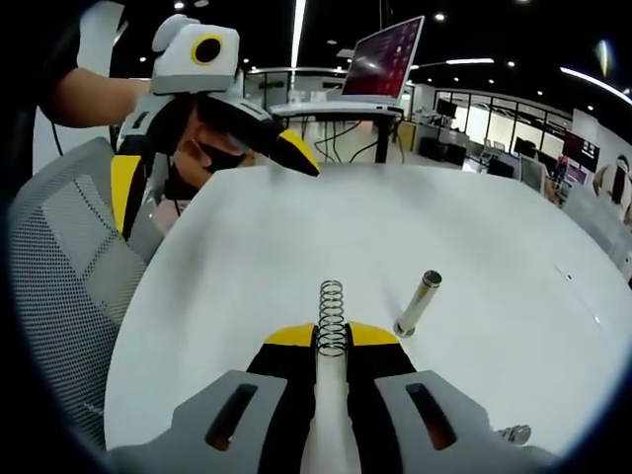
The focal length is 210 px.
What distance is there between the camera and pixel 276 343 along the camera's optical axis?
0.083m

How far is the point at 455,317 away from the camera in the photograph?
141 mm

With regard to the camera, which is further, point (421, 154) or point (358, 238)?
point (421, 154)

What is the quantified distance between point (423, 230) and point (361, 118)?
0.895 feet

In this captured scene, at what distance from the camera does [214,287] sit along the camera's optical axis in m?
0.163

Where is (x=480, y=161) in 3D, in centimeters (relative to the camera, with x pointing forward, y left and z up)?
(401.1, -396.5, 182.3)

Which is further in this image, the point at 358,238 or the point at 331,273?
the point at 358,238

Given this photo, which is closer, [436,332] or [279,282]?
[436,332]

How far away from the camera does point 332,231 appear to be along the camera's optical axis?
0.243 m

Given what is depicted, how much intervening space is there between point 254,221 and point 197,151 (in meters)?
0.115

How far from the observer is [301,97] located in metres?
4.579

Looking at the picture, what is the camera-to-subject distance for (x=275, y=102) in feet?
15.483

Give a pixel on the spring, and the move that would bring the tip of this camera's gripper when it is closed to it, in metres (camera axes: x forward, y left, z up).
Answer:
[331, 302], offset (0.033, -0.001, 0.007)

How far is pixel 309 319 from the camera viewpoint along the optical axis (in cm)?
14.5

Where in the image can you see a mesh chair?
[70,295]

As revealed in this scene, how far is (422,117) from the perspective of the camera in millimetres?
4269

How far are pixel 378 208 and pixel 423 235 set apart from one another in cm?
8.0

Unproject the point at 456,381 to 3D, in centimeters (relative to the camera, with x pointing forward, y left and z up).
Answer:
(9.4, -9.0, -10.2)

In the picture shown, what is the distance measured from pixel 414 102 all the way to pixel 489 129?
2.257 metres
